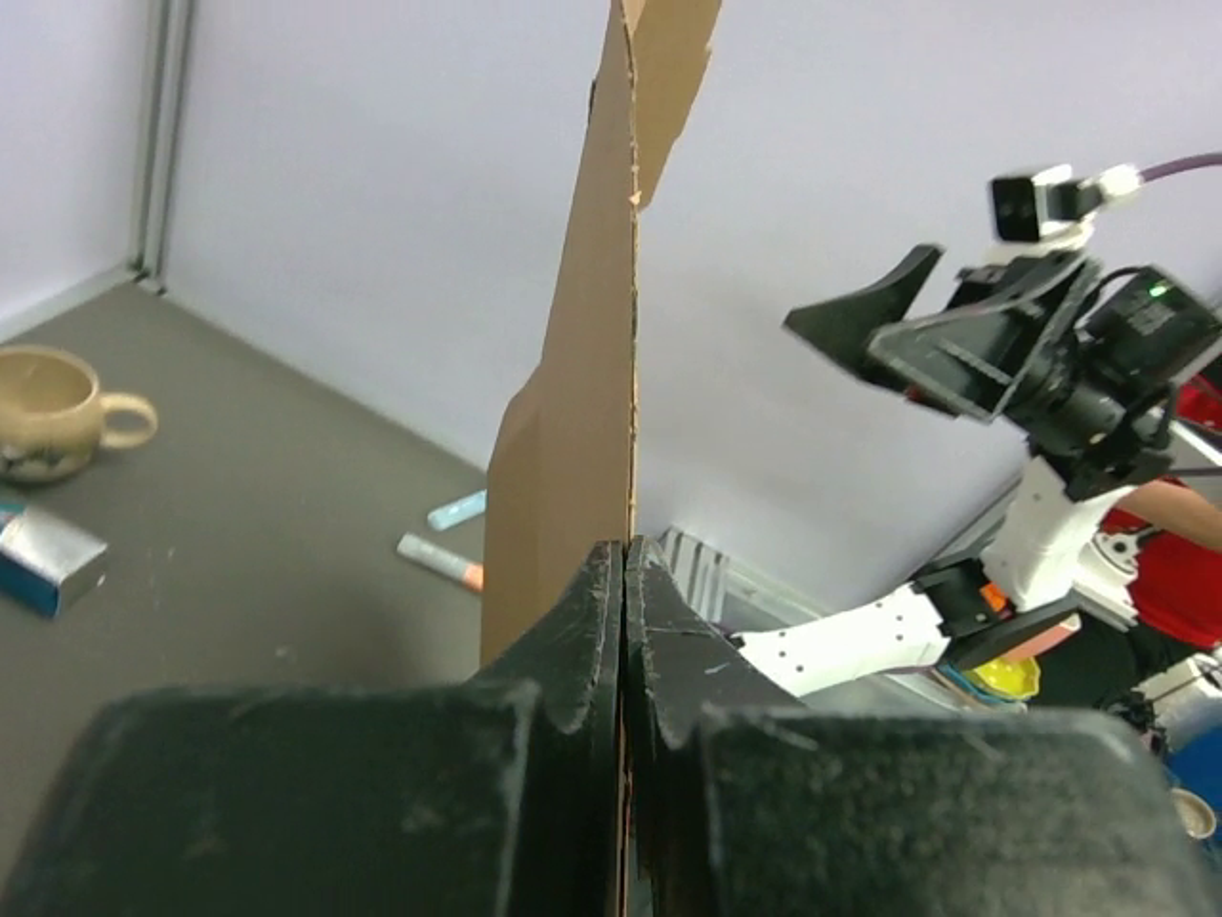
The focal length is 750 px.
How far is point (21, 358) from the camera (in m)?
0.607
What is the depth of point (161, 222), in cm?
86.2
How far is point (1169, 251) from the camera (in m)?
0.696
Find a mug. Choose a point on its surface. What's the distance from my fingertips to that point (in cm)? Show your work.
Where the fingertips would meet: pixel (625, 556), depth ≈ 14.9 cm
Mug: pixel (58, 411), depth ≈ 62.5 cm
Ahead = object depth − fingertip depth = 62.5 − 14.9 = 47.6 cm
Right of the fingertips ≈ -47.8 cm
Down from the fingertips ≈ -6.0 cm
Total distance = √(ahead² + right² + down²) = √(47.6² + (-47.8)² + (-6.0)²) = 67.7 cm
